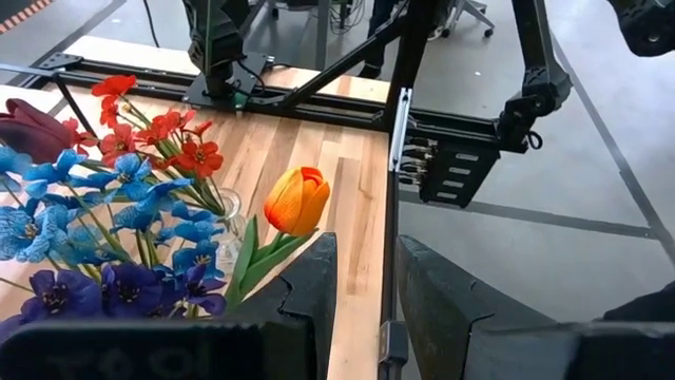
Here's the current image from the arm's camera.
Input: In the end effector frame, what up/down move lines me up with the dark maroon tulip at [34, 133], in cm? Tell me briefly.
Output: 1.3cm up.
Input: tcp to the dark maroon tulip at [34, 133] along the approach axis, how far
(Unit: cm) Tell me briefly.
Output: Roughly 14.3cm.
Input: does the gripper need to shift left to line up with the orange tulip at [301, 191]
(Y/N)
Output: Y
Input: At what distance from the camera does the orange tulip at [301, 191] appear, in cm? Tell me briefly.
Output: Roughly 19.3cm.
